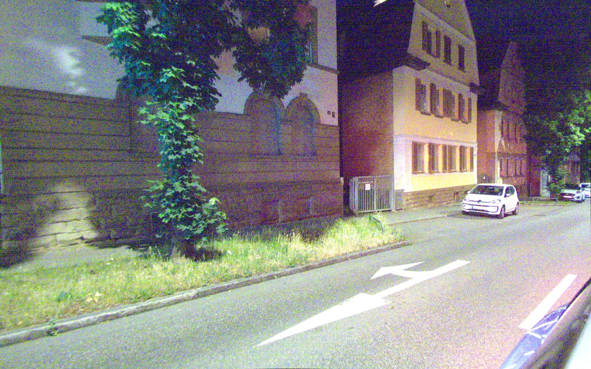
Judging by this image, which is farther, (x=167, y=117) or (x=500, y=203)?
(x=500, y=203)

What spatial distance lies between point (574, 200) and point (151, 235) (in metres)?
29.9

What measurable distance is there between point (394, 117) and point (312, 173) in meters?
6.76

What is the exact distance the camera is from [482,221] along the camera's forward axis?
11.7 m

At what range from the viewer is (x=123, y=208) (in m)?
6.75

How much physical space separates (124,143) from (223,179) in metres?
2.57

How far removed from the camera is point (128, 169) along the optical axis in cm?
687

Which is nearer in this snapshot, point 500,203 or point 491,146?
point 500,203

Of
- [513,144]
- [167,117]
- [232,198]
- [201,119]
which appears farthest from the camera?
[513,144]

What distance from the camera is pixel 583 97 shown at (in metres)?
21.3

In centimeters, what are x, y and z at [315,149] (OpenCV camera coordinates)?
(85, -106, 1075)

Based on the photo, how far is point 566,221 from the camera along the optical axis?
38.8 ft

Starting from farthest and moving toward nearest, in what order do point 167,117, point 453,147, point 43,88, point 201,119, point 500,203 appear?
1. point 453,147
2. point 500,203
3. point 201,119
4. point 43,88
5. point 167,117

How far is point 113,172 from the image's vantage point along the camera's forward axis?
6.68 metres

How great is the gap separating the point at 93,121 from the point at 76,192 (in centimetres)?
147

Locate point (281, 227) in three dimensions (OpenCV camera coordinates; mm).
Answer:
(-298, 1304, 8986)

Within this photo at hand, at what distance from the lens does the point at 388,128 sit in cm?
1531

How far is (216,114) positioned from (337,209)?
5569 mm

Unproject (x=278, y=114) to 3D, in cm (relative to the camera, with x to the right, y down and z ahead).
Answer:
(-41, -203, 974)

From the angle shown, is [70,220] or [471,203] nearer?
[70,220]

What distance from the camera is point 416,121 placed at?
1518cm

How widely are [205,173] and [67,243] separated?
3.23 m

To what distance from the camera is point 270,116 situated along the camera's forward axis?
9.58 metres
